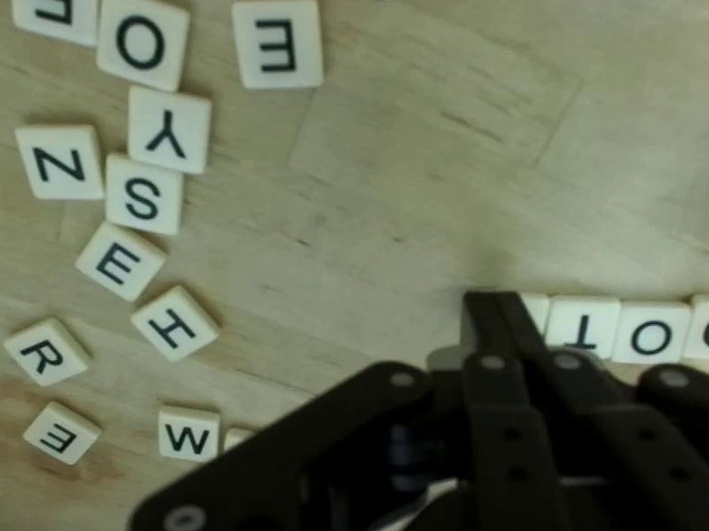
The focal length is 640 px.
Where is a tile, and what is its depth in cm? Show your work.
Pixel: (275, 22)
Edges: (236, 46), (319, 41)
Apparent span = sqrt((319 - 236)^2 + (46 - 41)^2) = 83 px
True span ≈ 1.9 cm
Distance from the camera = focal length * true span / apparent span = 640 * 1.9 / 83 = 14.7 cm
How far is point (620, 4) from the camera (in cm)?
13.7
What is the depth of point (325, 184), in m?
0.162
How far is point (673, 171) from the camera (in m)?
0.155
